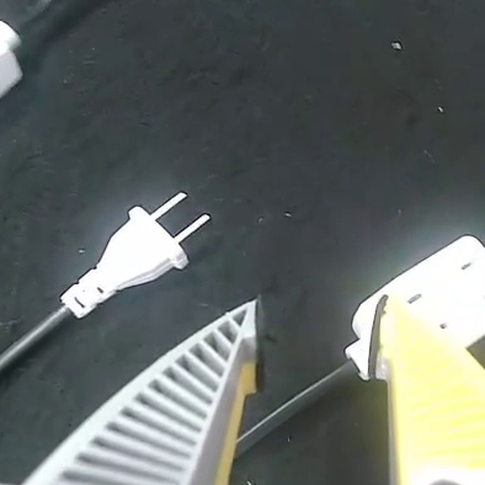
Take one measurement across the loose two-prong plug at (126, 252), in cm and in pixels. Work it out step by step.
Actual size ≈ 2.1 cm
Opposite edges: (110, 239), (158, 277)
Size in pixels = √((158 - 110)² + (277 - 239)²) = 61 px
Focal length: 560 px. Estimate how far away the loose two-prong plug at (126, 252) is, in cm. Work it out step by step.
Distance from the camera = focal length · actual size / size in pixels = 560 · 2.1 / 61 = 19.3 cm
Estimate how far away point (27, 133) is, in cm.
21.7
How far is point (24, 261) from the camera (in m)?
0.19
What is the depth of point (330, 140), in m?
0.23
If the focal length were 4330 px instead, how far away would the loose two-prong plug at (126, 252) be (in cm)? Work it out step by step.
Distance from the camera = focal length · actual size / size in pixels = 4330 · 2.1 / 61 = 149.1 cm
